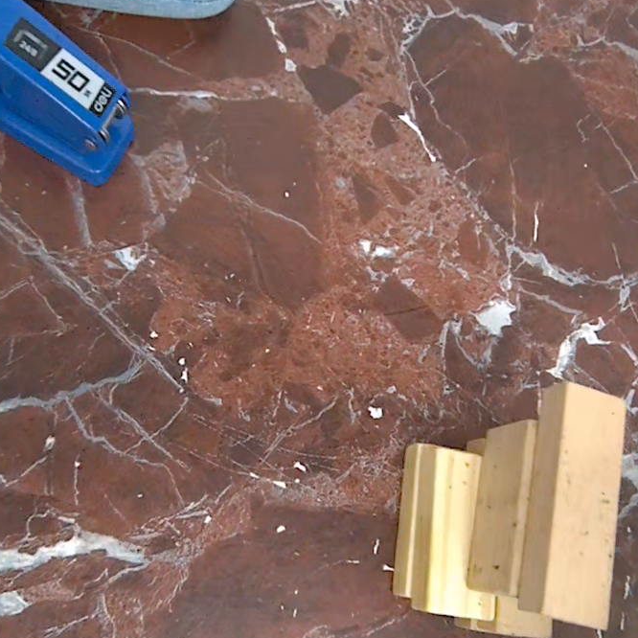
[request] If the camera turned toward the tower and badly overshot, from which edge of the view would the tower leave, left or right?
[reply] left
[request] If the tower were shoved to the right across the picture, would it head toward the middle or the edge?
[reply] the edge
